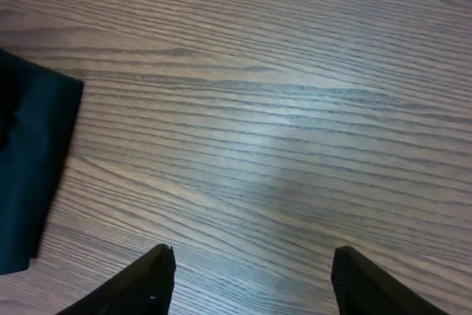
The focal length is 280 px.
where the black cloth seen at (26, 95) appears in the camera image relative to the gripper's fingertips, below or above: above
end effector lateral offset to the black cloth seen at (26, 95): 19.9 centimetres to the left
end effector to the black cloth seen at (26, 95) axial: 17.2 centimetres
